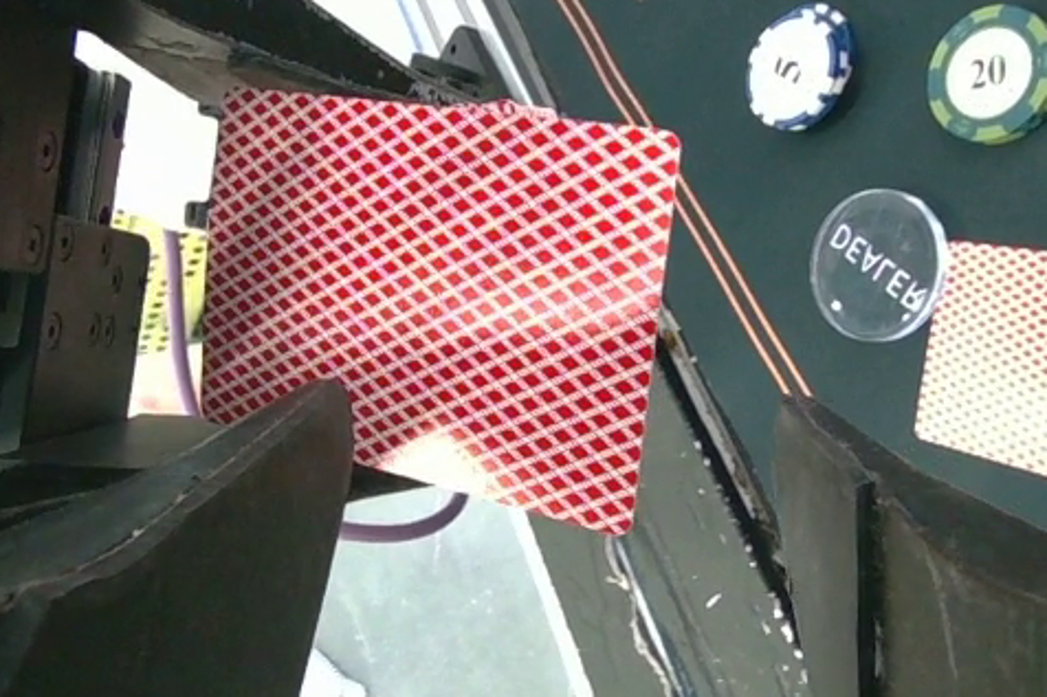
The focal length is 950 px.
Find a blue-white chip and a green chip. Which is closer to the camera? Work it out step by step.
Blue-white chip: pixel (801, 69), depth ≈ 32.7 cm
Green chip: pixel (995, 73), depth ≈ 27.7 cm
Comparison: 27.7 < 32.7
Answer: green chip
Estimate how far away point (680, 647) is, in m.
0.38
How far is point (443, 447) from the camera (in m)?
0.16
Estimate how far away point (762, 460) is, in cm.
34.9
